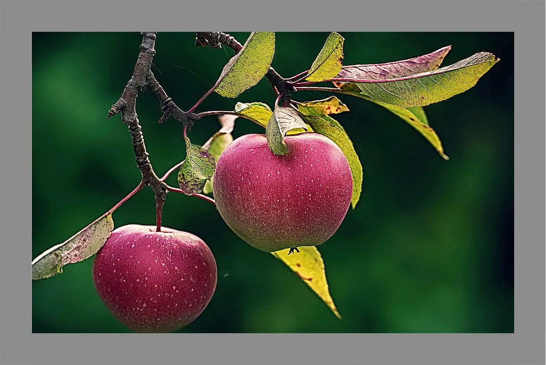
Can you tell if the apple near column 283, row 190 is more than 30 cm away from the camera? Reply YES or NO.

YES.

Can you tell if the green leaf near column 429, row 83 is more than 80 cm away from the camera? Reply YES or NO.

NO.

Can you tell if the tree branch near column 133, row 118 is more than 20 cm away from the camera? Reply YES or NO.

YES.

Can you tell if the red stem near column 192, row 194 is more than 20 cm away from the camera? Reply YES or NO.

YES.

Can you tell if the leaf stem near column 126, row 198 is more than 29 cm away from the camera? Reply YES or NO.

YES.

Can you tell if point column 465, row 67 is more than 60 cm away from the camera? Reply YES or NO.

NO.

